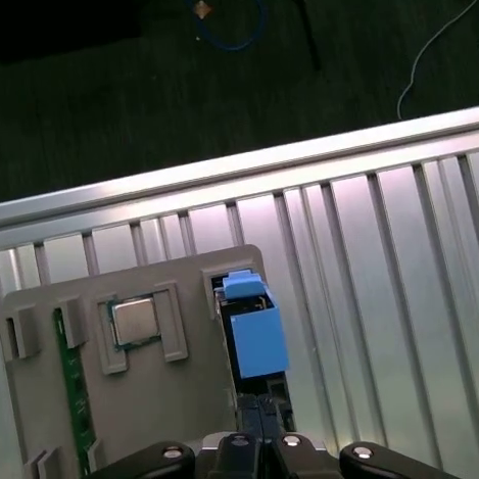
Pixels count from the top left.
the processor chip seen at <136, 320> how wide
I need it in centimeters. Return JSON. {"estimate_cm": 3.3}
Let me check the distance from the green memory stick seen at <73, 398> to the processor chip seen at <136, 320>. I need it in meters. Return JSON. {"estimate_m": 0.070}
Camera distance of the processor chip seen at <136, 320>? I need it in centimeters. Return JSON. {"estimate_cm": 30.6}
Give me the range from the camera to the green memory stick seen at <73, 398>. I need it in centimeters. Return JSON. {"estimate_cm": 28.9}
